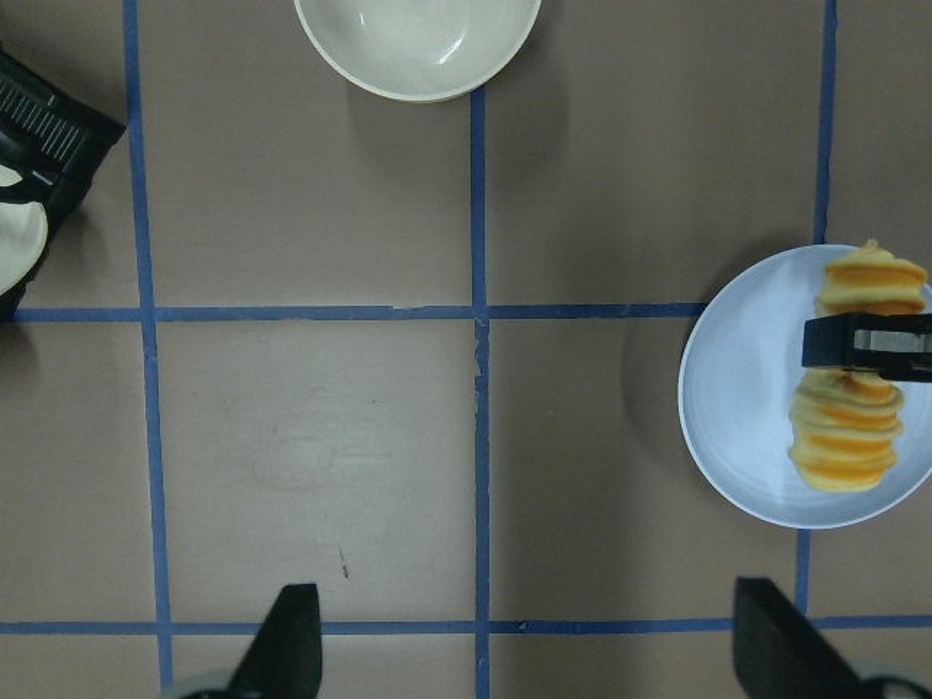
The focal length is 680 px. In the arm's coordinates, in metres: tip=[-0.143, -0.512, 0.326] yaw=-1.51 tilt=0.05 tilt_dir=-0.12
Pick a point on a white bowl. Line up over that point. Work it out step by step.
White bowl: pixel (402, 50)
Spot straight below the gripper: (486, 403)
Error right in the picture: about -0.053 m
Error up in the picture: about 0.245 m
Picture right, in the arm's axes = (cos(yaw), sin(yaw)) = (cos(-1.51), sin(-1.51)) = (0.061, -0.998)
Picture up, in the arm's axes = (-sin(yaw), cos(yaw)) = (0.998, 0.061)
Move = error right * picture right + error up * picture up = -0.053 * (0.061, -0.998) + 0.245 * (0.998, 0.061) = (0.241, 0.068) m
New position = tip + move = (-0.143, -0.512) + (0.241, 0.068) = (0.098, -0.444) m
Distance to move = sqrt(0.241^2 + 0.068^2) = 0.250 m
Lined up to begin with (within 0.02 m)? 0.250 >= 0.02, so no
